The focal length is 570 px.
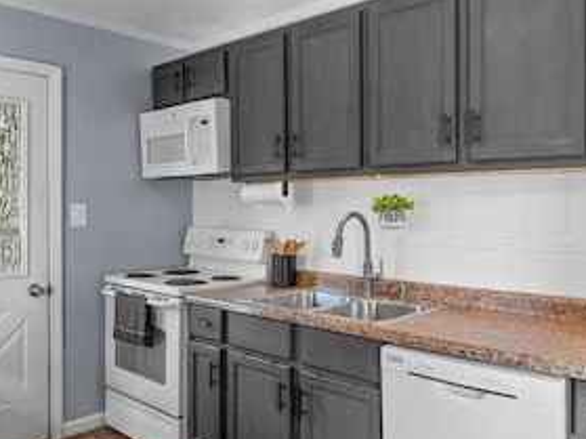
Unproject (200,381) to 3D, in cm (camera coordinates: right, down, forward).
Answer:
(-45, 80, 288)

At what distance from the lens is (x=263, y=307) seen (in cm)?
255

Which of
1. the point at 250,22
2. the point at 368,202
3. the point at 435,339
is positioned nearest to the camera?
the point at 435,339

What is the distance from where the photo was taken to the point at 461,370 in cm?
182

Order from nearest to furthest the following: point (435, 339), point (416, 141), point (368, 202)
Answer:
1. point (435, 339)
2. point (416, 141)
3. point (368, 202)

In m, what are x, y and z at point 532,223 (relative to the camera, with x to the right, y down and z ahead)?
(1.00, 0.02, 2.30)

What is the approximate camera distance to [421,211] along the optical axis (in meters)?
2.70

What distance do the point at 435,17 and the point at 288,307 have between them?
1432 mm

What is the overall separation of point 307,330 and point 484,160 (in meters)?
0.98

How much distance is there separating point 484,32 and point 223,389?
1.96 meters

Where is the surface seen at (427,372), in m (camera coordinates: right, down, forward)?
(0.46, 0.52, 1.92)

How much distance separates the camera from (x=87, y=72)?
343 centimetres

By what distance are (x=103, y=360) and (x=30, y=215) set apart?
961 millimetres

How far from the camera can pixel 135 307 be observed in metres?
3.15

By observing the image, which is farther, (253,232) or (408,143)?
(253,232)

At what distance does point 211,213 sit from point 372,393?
2027 mm

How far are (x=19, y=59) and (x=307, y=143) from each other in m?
1.68

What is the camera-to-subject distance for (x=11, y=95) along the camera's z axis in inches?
124

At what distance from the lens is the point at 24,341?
321 centimetres

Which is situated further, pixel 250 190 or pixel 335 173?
pixel 250 190

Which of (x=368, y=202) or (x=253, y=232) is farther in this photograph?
(x=253, y=232)

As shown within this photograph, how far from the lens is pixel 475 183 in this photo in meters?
2.49

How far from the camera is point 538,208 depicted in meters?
2.29
